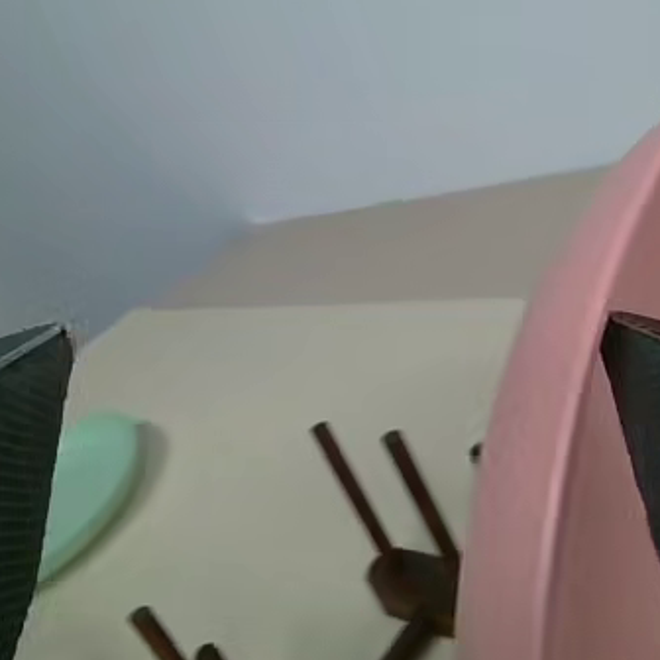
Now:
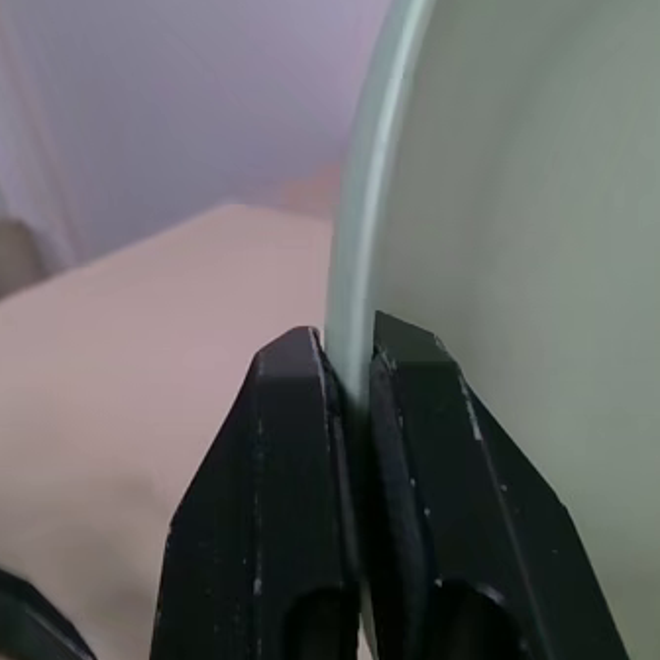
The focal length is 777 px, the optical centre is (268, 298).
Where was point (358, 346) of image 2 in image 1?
moved
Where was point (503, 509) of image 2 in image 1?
on the gripper
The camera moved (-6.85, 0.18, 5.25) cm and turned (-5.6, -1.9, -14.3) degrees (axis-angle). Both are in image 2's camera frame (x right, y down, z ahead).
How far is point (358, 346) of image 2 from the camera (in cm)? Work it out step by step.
Same point in image 1: it moved, so can't triangulate
Depth ≈ 7.8 cm
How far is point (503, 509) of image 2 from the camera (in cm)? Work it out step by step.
Same point in image 1: it moves with the camera, so can't triangulate
Depth ≈ 6.4 cm
